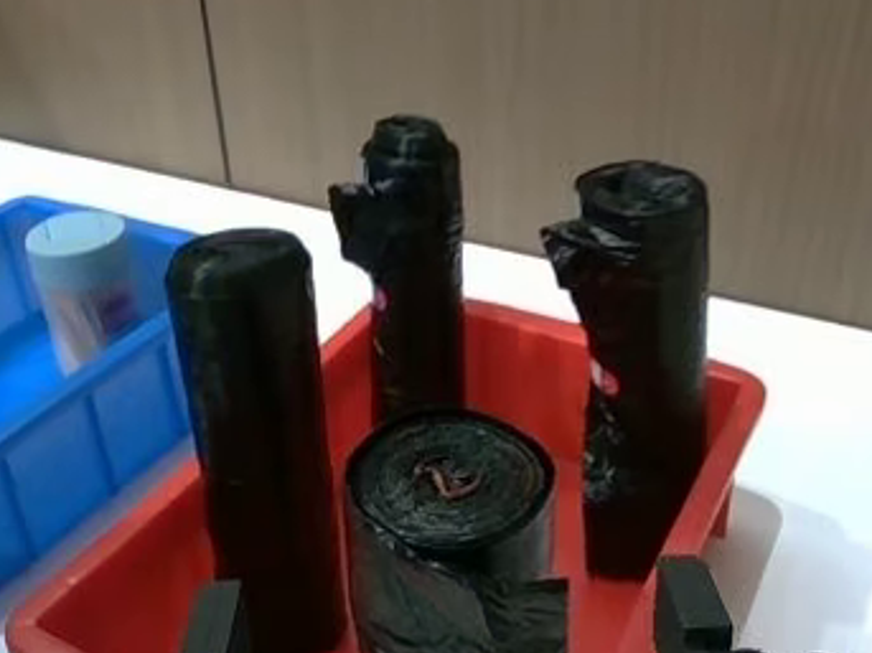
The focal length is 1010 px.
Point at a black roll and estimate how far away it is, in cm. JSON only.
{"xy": [237, 283], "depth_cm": 29.5}
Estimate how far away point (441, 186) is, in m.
0.390
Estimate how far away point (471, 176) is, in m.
0.638
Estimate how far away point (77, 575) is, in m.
0.318
